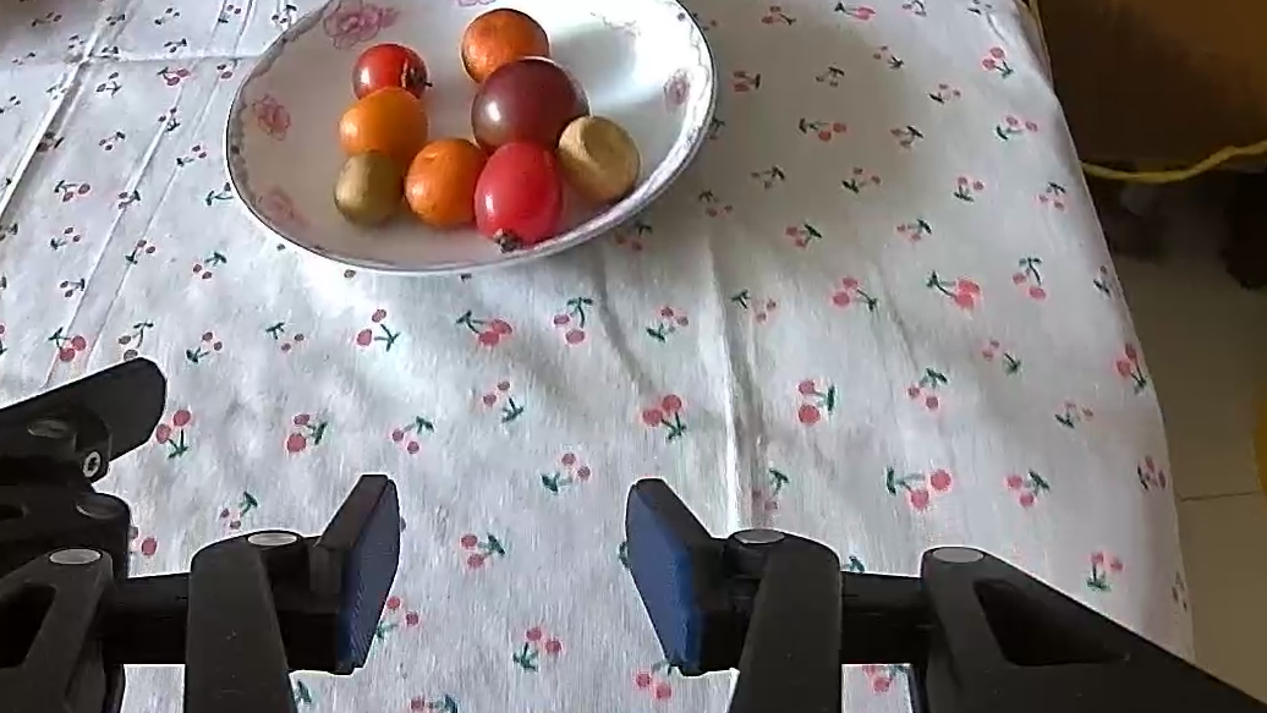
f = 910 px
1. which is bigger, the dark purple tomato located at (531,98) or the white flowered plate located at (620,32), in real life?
white flowered plate
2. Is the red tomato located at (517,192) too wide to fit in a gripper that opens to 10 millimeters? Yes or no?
Yes.
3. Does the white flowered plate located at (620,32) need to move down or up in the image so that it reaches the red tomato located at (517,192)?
down
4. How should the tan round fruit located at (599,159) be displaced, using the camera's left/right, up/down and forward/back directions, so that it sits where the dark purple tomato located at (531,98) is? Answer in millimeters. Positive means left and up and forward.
[22, 23, 13]
